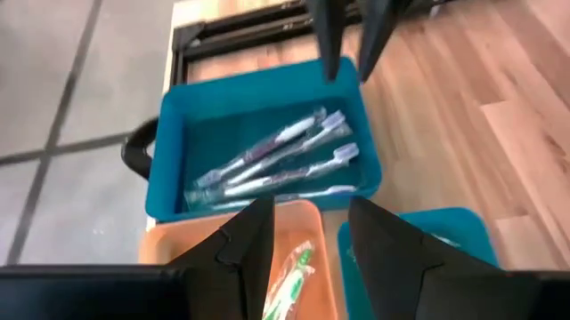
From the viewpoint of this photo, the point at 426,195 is 33 cm away.
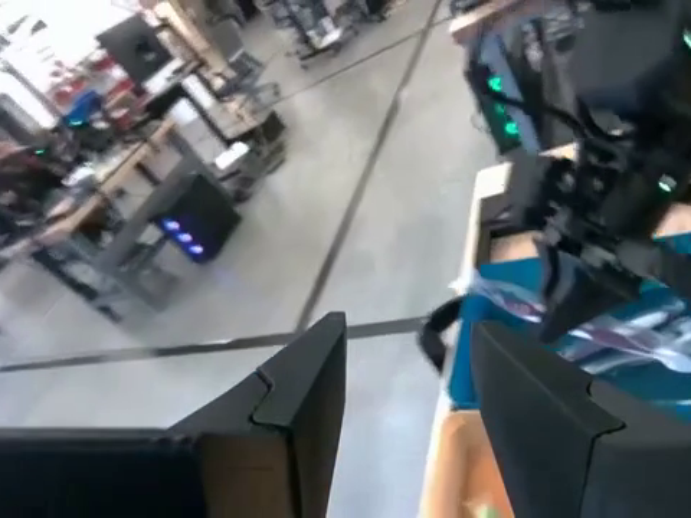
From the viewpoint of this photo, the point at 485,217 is 68 cm away.
